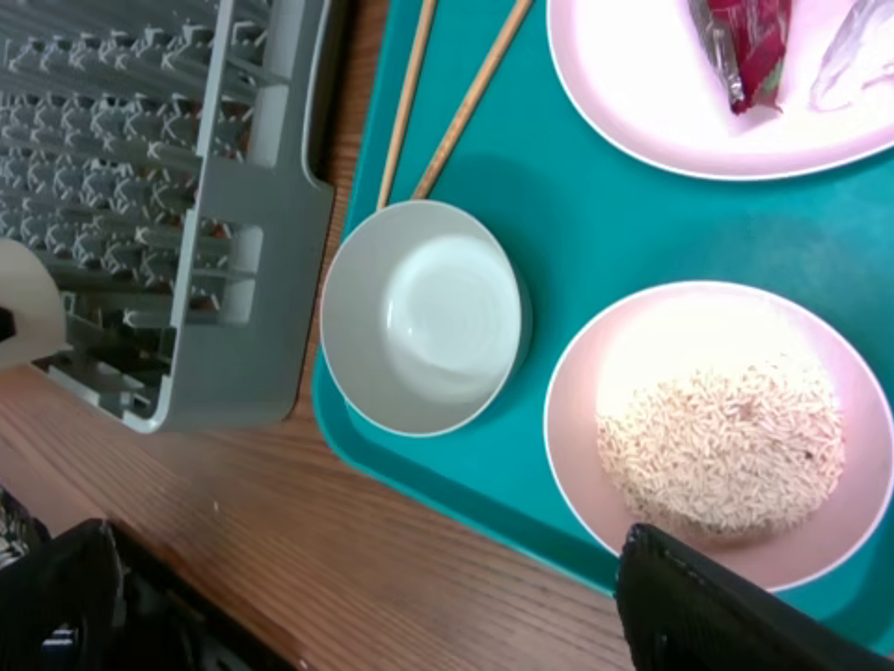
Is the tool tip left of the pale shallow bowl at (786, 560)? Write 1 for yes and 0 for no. 1
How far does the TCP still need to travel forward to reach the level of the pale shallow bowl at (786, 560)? 0.100 m
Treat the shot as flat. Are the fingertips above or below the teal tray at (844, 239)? below
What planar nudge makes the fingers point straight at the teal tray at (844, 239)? right by 0.194 m, then up by 0.005 m
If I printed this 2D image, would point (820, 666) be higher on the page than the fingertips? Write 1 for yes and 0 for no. 0
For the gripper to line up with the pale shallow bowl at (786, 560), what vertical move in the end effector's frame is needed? down by 0.101 m
